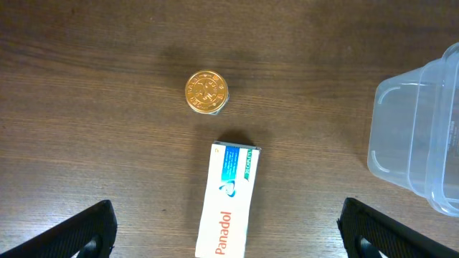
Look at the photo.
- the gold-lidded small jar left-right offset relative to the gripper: left by 2cm
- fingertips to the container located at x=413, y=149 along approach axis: 10cm
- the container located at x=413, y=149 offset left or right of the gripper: right by 16cm
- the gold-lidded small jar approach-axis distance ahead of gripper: 14cm
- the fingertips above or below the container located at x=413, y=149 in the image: below
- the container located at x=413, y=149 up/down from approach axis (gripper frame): down by 3cm
